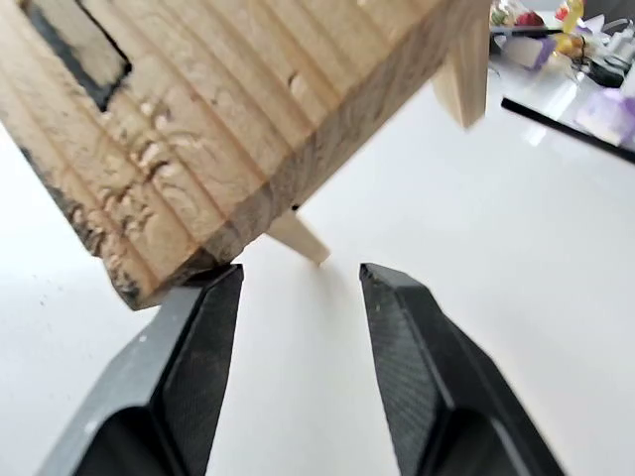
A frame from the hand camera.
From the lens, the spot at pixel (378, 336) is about 0.083 m away.
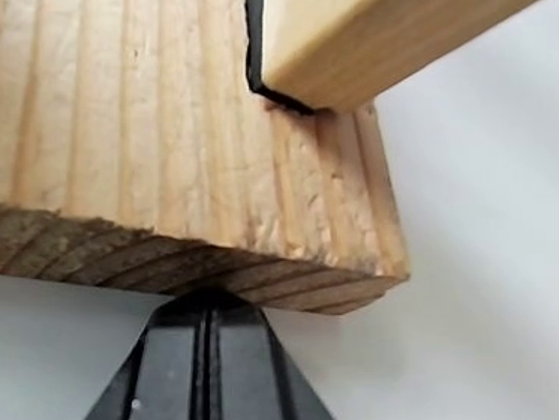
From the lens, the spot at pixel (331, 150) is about 0.103 m away.
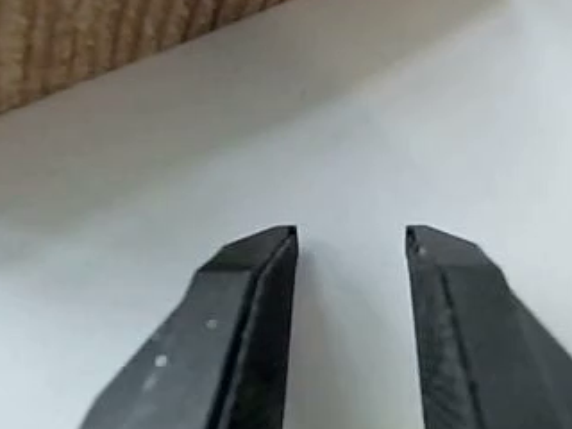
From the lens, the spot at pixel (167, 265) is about 0.102 m away.
